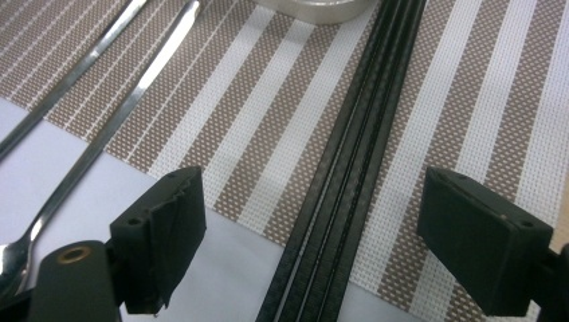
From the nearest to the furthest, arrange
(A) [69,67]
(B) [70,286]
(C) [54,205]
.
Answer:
1. (B) [70,286]
2. (C) [54,205]
3. (A) [69,67]

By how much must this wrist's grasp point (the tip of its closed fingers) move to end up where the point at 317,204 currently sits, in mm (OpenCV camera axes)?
(4, 8, -1)

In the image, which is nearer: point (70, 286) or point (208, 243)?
point (70, 286)

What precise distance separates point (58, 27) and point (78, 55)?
1.03 inches

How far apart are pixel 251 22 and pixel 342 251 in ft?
0.39

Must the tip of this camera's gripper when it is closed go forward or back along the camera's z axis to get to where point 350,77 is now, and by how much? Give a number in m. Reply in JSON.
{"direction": "forward", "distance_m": 0.019}

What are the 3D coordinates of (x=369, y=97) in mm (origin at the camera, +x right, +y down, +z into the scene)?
(37, -27, 123)

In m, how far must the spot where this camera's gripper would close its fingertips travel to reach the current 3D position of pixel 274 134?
0.03

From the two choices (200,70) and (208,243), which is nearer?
(208,243)

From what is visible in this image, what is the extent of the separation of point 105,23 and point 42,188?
0.09 m

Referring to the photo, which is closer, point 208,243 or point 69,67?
point 208,243

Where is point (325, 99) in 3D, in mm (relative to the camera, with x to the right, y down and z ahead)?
(19, -27, 128)

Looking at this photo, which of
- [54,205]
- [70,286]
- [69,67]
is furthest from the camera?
[69,67]

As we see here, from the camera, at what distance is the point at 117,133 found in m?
0.13

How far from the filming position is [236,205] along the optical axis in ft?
0.38

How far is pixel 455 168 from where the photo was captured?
4.48 inches

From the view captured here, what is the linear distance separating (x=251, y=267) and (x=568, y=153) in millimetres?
129

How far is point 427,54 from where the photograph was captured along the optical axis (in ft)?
0.44

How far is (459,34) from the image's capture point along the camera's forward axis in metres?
0.14

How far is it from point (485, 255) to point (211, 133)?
0.344 ft

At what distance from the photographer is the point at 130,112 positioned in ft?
0.44

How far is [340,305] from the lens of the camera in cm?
9.8

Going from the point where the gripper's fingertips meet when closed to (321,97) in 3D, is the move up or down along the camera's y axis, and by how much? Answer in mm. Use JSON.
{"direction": "up", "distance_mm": 37}

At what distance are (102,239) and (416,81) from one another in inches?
5.81

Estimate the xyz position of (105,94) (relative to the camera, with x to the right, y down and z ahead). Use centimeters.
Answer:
(-8.6, -3.3, 14.0)

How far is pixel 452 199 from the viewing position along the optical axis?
75 millimetres

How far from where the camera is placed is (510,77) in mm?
125
